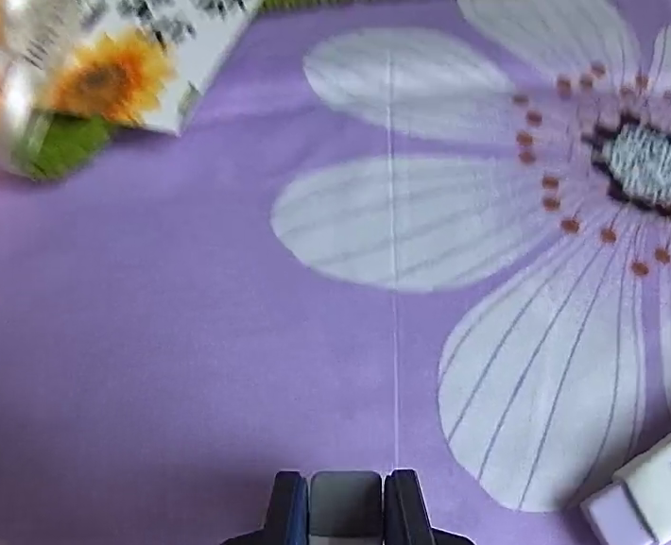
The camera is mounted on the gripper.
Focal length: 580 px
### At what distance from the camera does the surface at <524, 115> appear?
Approx. 20.2 centimeters

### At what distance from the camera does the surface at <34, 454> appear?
Approx. 16.7 centimeters

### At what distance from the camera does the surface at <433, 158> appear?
Approx. 19.9 centimeters

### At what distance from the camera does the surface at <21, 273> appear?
Approx. 20.4 centimeters

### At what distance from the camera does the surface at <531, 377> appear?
Approx. 15.7 centimeters

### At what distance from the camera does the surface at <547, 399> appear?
Approx. 15.3 centimeters

